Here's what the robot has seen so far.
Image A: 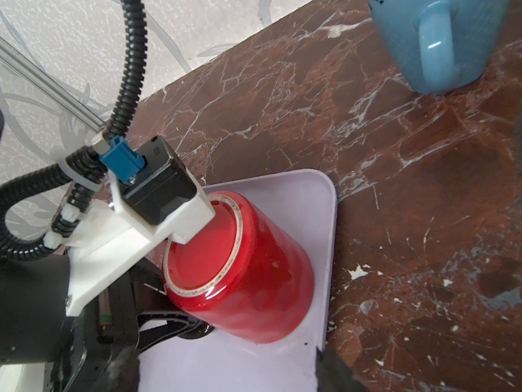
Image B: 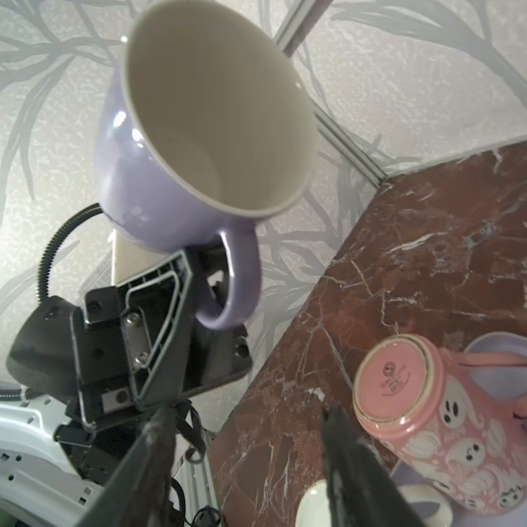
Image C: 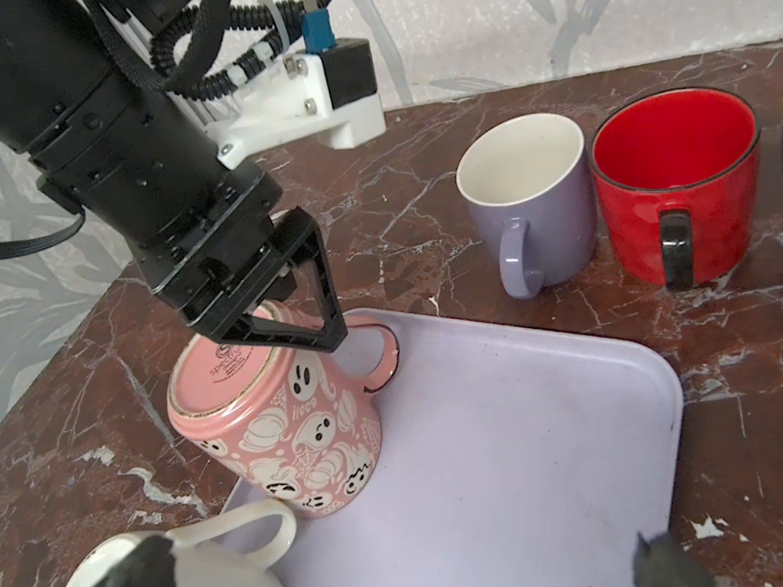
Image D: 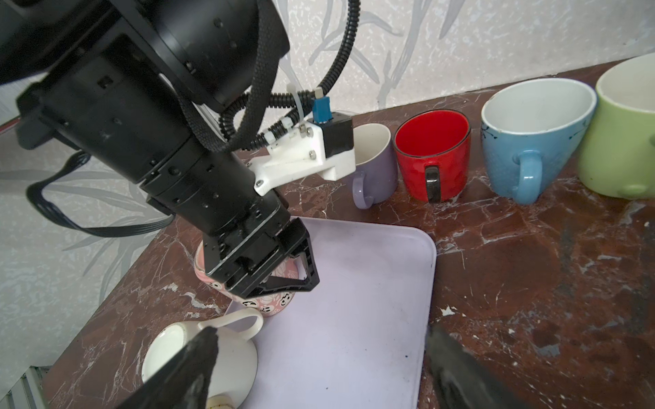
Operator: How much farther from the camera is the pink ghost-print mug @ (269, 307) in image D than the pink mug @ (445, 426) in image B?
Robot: 3 inches.
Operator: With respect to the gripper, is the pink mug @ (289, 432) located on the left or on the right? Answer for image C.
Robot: Left.
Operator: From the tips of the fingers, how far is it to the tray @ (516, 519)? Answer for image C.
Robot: ~8 inches.
